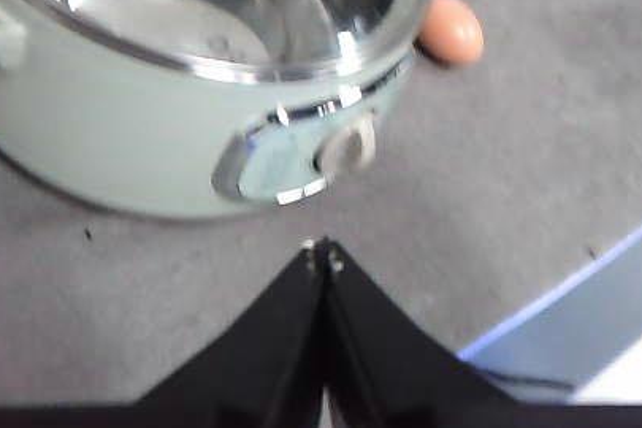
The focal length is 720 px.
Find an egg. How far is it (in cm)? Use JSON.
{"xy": [449, 34], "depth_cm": 53.6}
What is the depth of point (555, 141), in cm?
53.8
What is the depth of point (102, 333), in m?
0.35
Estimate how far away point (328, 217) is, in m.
0.43
